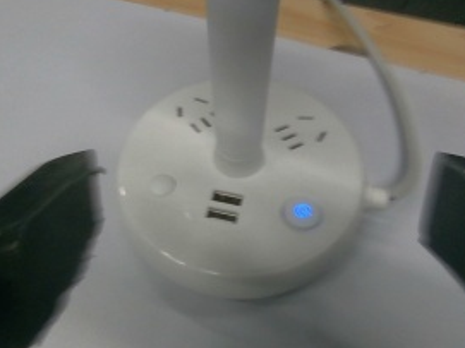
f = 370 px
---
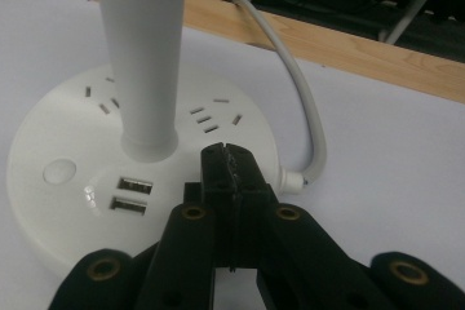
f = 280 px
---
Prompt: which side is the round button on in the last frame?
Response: Left.

